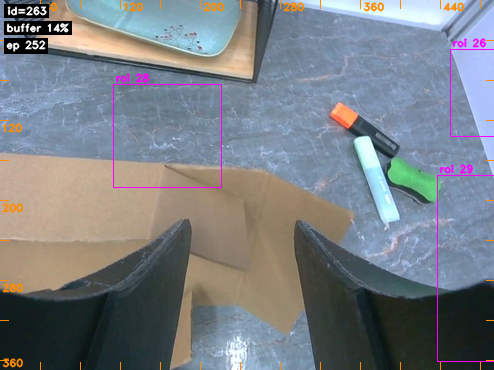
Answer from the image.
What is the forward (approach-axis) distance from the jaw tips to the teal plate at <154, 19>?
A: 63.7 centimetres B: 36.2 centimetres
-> B
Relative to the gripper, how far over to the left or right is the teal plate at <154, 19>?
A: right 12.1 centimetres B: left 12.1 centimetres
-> B
